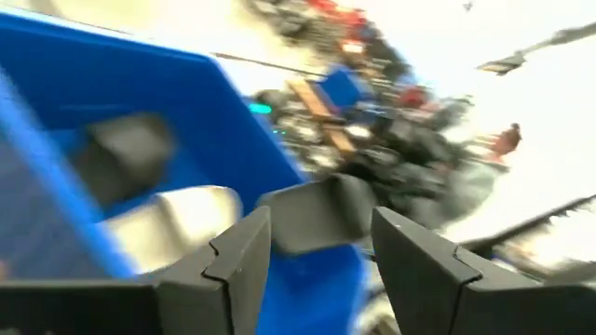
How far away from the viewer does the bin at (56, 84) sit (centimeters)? Roughly 38.0 cm
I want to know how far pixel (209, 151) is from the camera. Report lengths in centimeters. Roughly 69.5 cm
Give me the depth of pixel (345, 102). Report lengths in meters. Roughly 2.119 m
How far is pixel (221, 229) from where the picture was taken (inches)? Roughly 18.2 in
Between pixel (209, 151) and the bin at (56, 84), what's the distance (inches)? Roughly 13.3 in
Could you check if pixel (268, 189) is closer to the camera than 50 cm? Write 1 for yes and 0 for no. 0
